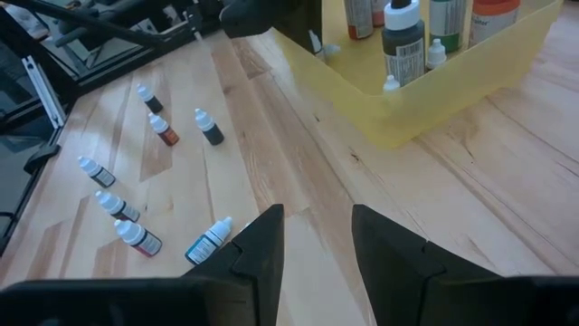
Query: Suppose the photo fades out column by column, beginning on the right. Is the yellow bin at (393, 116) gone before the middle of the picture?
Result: yes
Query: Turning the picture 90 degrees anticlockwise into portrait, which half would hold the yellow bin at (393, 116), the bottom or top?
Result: top
